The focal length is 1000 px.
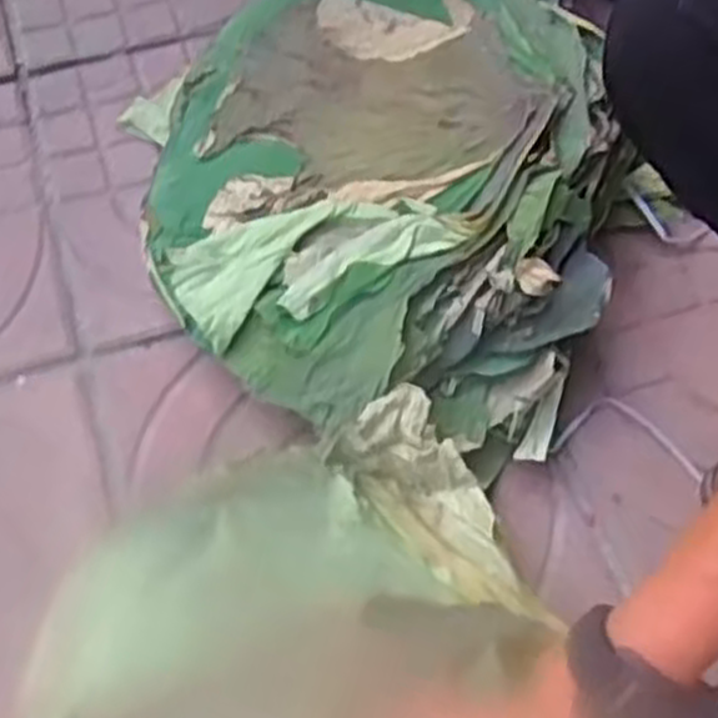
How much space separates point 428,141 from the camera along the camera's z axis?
73.5cm

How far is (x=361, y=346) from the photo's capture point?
654 mm

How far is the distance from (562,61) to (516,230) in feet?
0.424

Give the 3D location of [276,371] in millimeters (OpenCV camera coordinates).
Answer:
(-56, 8, 680)

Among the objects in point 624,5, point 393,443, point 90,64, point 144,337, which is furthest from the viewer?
point 90,64

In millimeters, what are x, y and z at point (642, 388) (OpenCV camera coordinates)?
(204, 21, 728)

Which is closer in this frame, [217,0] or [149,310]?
[149,310]

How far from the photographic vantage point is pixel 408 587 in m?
0.593

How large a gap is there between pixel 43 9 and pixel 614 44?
66.4 centimetres

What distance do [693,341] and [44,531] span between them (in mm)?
492

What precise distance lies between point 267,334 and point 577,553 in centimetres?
25.8

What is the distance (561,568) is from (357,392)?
0.600 feet

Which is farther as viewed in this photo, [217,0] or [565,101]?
[217,0]

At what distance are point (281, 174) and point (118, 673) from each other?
372 mm

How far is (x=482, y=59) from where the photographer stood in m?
0.740

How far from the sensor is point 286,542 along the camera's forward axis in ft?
1.959

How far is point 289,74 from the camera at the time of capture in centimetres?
78.9

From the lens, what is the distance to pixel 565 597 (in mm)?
672

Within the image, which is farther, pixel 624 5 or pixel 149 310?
pixel 149 310

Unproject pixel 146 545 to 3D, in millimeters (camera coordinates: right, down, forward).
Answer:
(-128, 112, 600)

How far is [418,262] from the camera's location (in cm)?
67.9

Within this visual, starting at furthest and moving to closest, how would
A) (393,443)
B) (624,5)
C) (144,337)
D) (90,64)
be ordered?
(90,64), (144,337), (393,443), (624,5)

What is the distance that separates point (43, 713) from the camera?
59.9 centimetres
